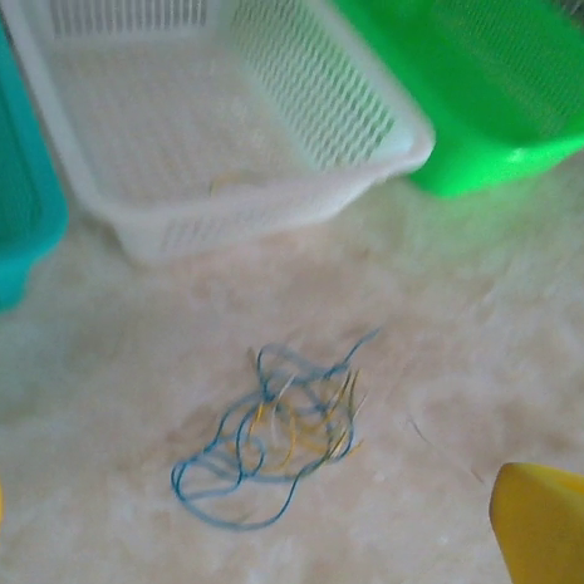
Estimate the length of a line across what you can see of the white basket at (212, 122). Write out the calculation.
Physical size ~ 26.7 cm
Edges: (49, 131), (431, 131)
Apparent size = 431 - 49 = 382 px
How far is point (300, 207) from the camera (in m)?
0.378
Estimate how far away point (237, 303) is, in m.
0.383
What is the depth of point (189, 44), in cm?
52.8
